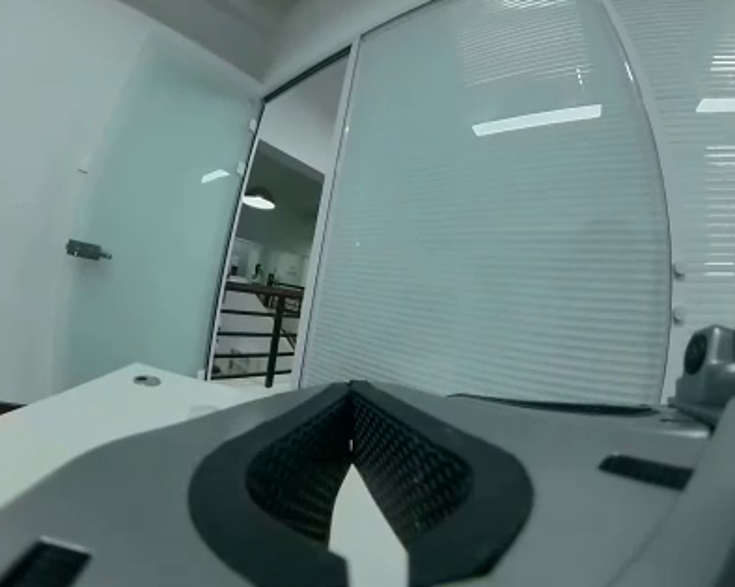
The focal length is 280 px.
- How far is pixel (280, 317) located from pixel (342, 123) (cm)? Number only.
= 170.1
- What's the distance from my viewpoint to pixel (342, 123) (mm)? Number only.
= 1087
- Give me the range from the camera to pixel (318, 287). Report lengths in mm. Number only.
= 1087
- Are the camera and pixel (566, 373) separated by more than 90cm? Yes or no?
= No.
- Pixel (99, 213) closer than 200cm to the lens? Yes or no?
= Yes.
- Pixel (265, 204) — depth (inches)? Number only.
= 144.3
